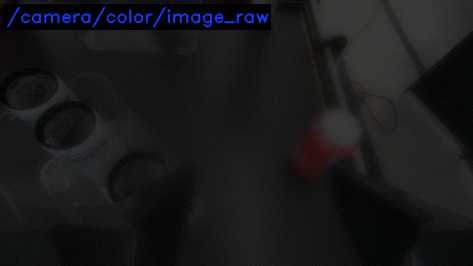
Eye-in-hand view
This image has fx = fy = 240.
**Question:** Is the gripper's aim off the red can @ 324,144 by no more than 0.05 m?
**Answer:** Nope.

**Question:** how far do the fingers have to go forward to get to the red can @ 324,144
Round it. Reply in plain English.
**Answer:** 0.18 m more.

